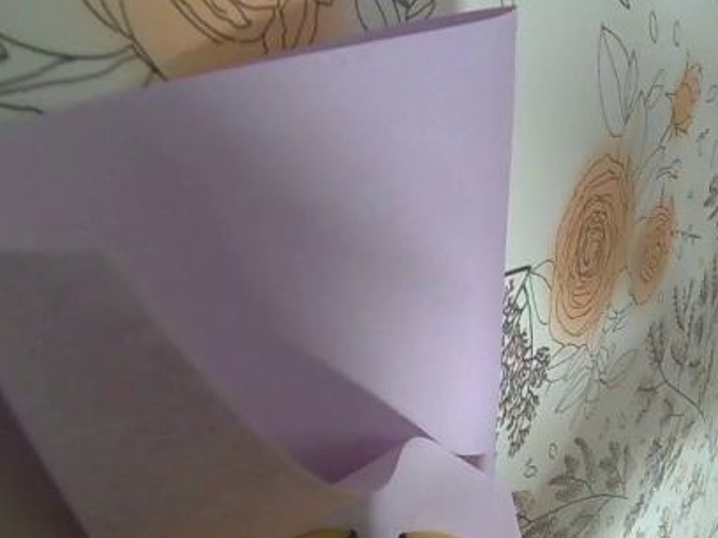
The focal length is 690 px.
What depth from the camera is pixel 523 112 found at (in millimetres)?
111

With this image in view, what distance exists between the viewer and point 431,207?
0.095 m

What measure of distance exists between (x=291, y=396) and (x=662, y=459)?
7.96 inches

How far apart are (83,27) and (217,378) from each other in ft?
0.124

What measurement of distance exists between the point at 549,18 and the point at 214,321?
7.5 centimetres

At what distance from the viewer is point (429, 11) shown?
88 mm

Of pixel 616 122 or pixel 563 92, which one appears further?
pixel 616 122

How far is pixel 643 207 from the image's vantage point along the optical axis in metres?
0.166

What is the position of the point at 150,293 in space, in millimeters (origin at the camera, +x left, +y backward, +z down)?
(21, -69, 3)

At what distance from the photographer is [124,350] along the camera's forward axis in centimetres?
6.7

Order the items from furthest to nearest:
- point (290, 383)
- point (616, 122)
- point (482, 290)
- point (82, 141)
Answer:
point (616, 122)
point (482, 290)
point (290, 383)
point (82, 141)

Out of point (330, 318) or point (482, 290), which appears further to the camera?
point (482, 290)

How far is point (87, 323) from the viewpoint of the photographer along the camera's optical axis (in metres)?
0.064

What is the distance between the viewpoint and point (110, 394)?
2.59 inches

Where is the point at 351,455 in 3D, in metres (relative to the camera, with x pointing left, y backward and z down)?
(0.001, -0.094, 0.026)

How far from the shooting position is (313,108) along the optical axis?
0.248 ft

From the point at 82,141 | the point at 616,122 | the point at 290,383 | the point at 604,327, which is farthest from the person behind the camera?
the point at 604,327

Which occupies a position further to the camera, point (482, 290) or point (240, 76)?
point (482, 290)

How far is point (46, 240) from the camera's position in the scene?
0.061 metres

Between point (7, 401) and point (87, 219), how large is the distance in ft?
0.058

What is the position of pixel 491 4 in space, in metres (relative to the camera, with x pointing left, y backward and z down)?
(-0.019, -0.098, -0.037)

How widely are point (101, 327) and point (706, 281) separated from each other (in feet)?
0.719

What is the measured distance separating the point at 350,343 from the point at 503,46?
0.048 meters
